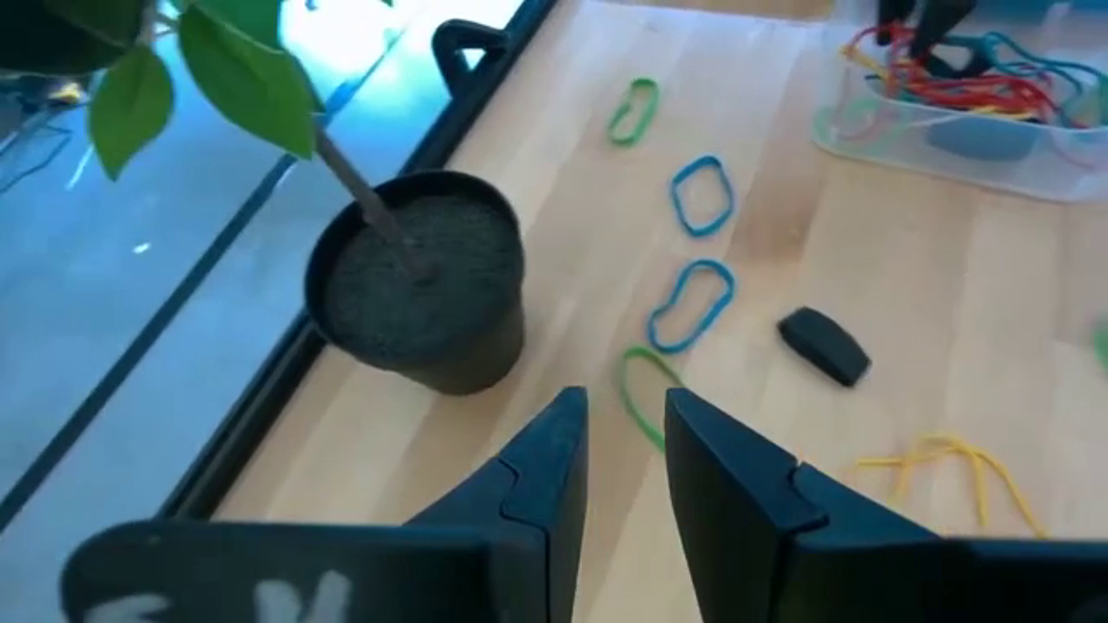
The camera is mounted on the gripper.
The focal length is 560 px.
What distance separates the small black block at (814, 334) from the plant pot at (433, 329)? Answer in a sentence.
Between the small black block at (814, 334) and the plant pot at (433, 329), the distance is 8.5 inches.

What is the real-world size of the small black block at its longest? Answer in a sentence.
The overall length of the small black block works out to 2.0 inches.

The small black block width? Answer in a sentence.
The small black block is roughly 1.0 inches across.

How far back from the lens is the plant pot at (433, 329)? Answer in a sentence.
Seen from the camera, the plant pot at (433, 329) lies at a depth of 11.4 inches.

